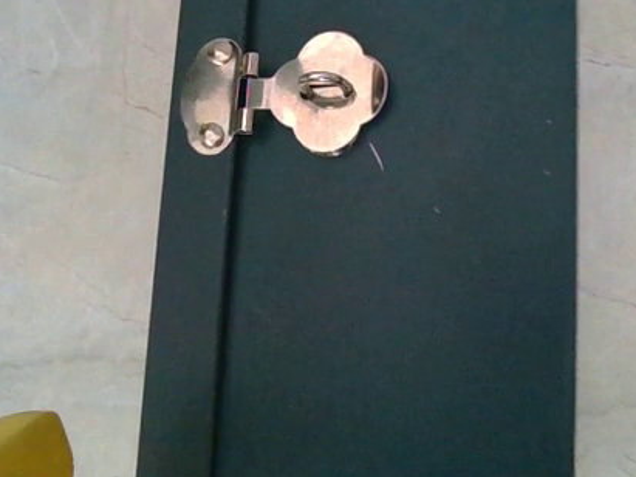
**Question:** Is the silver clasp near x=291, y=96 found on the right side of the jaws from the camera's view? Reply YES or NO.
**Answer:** NO

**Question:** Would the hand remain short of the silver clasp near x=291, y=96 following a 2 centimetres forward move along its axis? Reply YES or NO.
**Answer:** YES

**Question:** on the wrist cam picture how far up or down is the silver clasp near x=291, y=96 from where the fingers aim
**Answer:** up 4.2 centimetres

